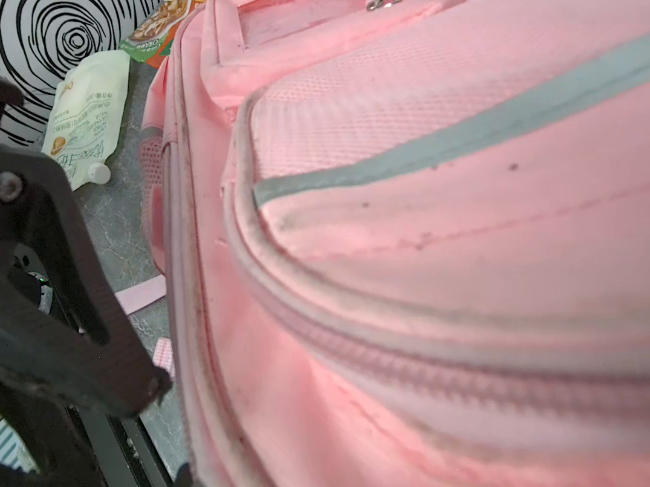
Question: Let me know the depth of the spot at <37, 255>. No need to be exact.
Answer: Maybe 9 cm.

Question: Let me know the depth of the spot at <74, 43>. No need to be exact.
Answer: Maybe 51 cm.

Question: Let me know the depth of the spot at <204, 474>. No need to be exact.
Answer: Maybe 7 cm.

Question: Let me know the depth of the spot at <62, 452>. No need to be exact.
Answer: Maybe 9 cm.

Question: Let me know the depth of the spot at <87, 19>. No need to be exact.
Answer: Maybe 51 cm.

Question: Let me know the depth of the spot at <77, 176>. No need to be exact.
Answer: Maybe 39 cm.

